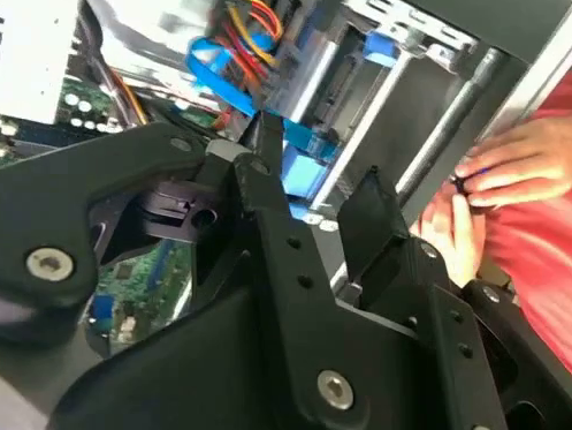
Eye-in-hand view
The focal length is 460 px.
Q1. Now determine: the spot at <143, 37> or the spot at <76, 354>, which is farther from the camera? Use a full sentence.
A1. Measured from the camera, the farther of the spot at <143, 37> and the spot at <76, 354> is the spot at <143, 37>.

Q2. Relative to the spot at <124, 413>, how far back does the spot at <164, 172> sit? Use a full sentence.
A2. The distance from the camera to the spot at <164, 172> exceeds that to the spot at <124, 413> by 4.0 centimeters.

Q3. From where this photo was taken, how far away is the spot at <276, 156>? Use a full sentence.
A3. The distance between the lens and the spot at <276, 156> is 13.1 centimeters.

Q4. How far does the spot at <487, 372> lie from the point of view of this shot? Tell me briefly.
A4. The spot at <487, 372> is at a depth of 8.2 centimeters.

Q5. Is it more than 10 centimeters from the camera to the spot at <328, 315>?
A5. no

